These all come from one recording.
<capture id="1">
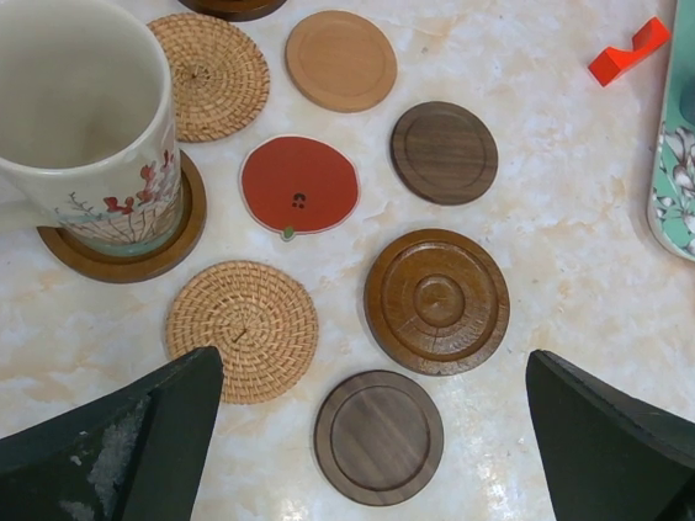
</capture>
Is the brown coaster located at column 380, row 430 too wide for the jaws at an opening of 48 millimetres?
Yes.
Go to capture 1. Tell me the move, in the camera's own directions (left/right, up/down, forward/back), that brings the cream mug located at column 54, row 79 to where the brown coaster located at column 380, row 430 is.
Right by 171 millimetres, down by 204 millimetres, forward by 90 millimetres.
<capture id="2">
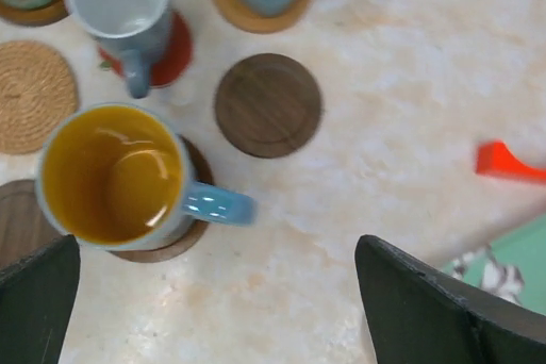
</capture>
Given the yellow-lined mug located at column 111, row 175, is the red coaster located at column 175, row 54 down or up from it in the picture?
Up.
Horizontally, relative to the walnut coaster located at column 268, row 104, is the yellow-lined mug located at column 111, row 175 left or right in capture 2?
Left.
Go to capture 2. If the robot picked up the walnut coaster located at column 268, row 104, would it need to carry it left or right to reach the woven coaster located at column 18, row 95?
Left.
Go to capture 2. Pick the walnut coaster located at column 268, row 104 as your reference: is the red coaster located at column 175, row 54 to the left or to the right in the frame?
Left.
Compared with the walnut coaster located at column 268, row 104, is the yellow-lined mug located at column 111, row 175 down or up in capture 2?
Down.
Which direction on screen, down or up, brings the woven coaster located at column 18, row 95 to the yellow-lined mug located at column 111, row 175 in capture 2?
Down.
